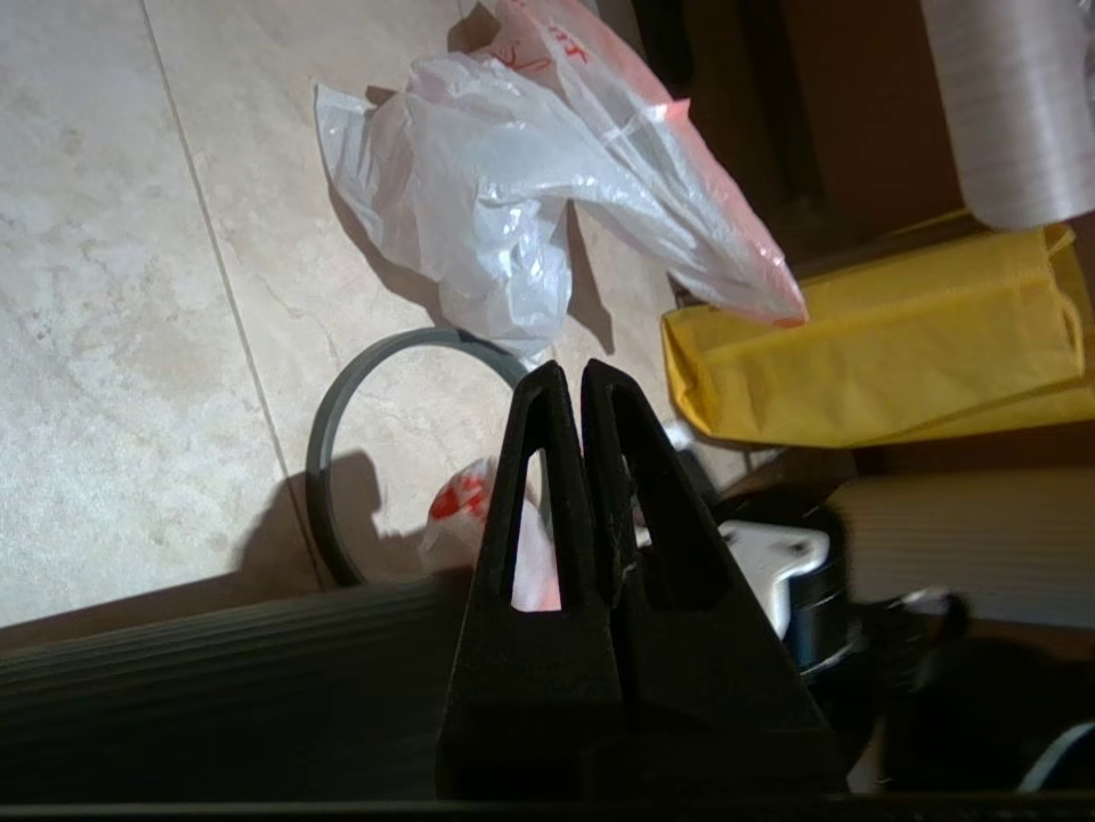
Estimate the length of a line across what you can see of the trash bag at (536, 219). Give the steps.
True span ~ 23.3 cm
Edges: (438, 282), (689, 122)
Span in the image = sqrt((689 - 438)**2 + (282 - 122)**2) = 298 px
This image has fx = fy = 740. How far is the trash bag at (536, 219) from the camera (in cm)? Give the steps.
Depth = focal length * true span / span in the image = 740 * 23.3 / 298 = 57.9 cm
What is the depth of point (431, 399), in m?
0.630
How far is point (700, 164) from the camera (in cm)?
57.0
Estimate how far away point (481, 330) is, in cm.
61.2
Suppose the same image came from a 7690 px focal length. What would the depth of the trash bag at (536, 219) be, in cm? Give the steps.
Depth = focal length * true span / span in the image = 7690 * 23.3 / 298 = 601.3 cm
